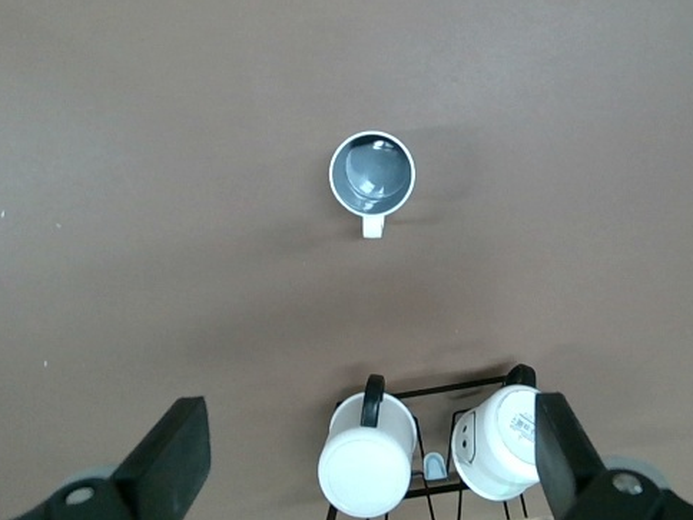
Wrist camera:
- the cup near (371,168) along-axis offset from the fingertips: 44.4 centimeters
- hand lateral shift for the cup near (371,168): 2.5 centimeters to the left
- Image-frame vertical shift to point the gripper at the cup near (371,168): Up
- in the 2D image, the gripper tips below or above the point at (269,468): Above
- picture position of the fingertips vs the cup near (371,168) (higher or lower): Lower
